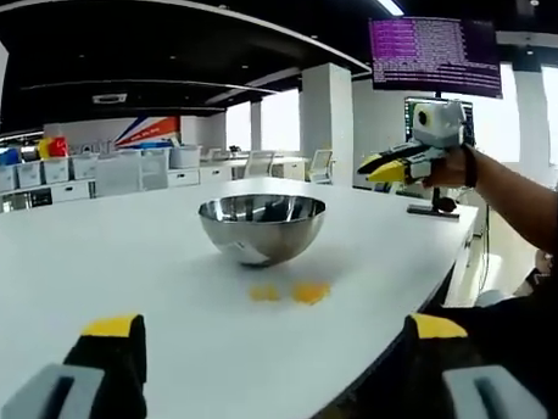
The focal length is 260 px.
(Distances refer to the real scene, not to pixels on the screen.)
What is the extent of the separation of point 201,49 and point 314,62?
220.5cm

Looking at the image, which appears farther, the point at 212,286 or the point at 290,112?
the point at 290,112

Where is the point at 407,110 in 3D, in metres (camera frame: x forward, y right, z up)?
(0.945, 0.554, 0.418)

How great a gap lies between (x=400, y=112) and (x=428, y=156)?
15.777ft

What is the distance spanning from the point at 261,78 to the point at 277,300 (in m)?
5.748

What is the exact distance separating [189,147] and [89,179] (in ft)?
3.721

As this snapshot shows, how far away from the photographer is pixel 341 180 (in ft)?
16.045

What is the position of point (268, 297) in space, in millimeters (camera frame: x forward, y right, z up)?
(305, -12, -109)

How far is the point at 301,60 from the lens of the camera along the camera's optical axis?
4.341 m

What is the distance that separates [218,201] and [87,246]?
31.5 cm

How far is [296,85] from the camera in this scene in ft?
16.897

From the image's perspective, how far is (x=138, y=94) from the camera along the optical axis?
5317 mm

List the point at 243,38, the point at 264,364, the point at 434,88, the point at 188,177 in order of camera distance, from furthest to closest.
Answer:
1. the point at 243,38
2. the point at 188,177
3. the point at 434,88
4. the point at 264,364

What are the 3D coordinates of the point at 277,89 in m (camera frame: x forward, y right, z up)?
(5.295, -0.035, 2.663)

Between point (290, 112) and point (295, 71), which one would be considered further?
point (290, 112)

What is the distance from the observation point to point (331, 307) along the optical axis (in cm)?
28.2

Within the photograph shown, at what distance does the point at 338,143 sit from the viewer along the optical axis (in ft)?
15.321

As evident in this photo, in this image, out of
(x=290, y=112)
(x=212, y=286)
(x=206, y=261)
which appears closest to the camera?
(x=212, y=286)

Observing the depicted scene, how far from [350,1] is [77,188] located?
3632 millimetres

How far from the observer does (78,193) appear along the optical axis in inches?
71.04

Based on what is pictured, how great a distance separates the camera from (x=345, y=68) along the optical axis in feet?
14.641

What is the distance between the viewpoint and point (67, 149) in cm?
177.8
